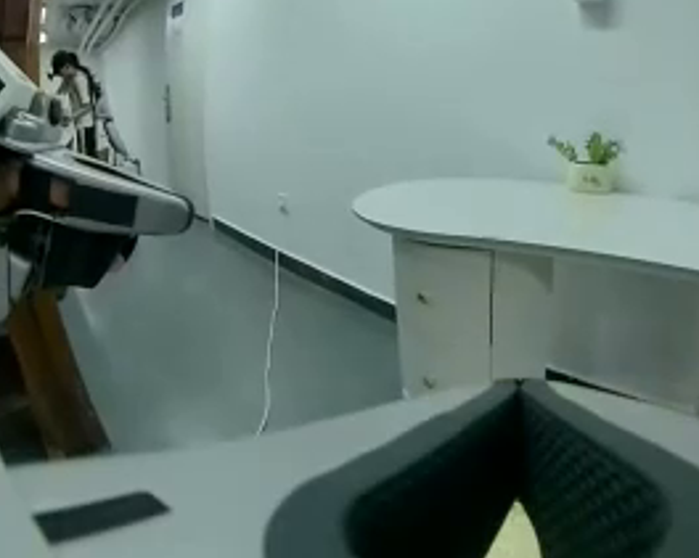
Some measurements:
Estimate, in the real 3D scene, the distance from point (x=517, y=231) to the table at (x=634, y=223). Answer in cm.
25.3
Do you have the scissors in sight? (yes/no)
no
